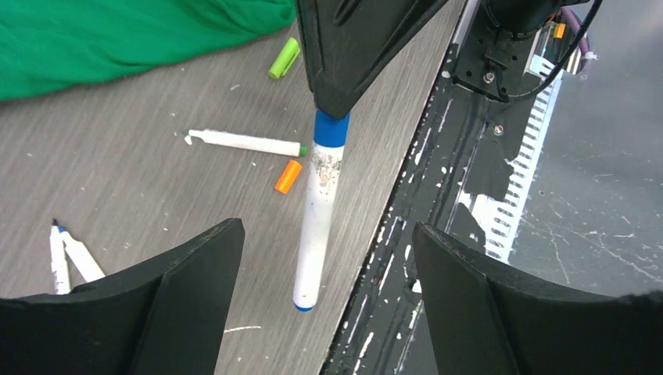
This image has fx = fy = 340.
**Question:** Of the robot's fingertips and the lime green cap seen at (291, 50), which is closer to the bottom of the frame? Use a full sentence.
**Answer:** The robot's fingertips are closer to the bottom edge than the lime green cap seen at (291, 50).

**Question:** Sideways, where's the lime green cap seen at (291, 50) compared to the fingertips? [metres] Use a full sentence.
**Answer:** The lateral move that lines the hand up with the lime green cap seen at (291, 50) is 0.035 metres left.

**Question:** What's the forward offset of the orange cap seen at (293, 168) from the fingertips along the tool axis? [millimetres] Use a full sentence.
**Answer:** The orange cap seen at (293, 168) lies ahead of the gripper tips, along the gripper axis, by 128 millimetres.

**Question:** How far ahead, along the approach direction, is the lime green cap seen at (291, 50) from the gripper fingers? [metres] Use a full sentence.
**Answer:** In the pointing direction, the distance still to close between the jaws and the lime green cap seen at (291, 50) is 0.224 metres.

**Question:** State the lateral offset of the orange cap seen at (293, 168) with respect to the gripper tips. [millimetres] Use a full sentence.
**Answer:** Measured left/right from the fingertips, the orange cap seen at (293, 168) sits 31 millimetres left.

